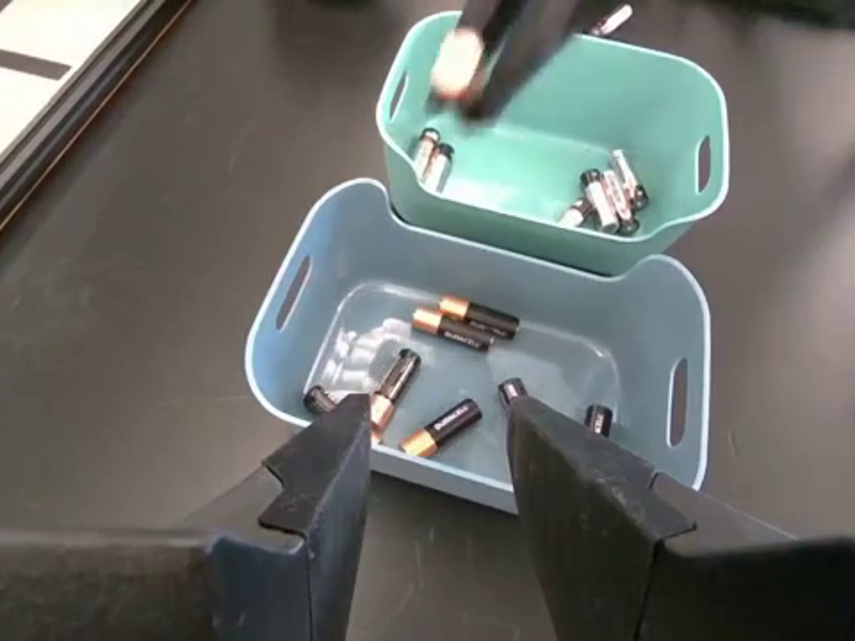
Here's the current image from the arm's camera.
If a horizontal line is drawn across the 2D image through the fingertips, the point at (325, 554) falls below it.
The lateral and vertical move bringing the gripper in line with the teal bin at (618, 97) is 15 cm to the right and 7 cm up.
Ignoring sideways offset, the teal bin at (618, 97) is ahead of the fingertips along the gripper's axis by 33 cm.
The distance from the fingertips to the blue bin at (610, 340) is 26 cm.
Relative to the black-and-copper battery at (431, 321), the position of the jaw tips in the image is lower.
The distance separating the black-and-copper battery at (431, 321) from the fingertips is 23 cm.
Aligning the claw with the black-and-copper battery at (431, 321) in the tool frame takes 1 cm to the right and 6 cm down.
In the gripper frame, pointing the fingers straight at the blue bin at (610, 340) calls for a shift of 12 cm to the right and 7 cm down.
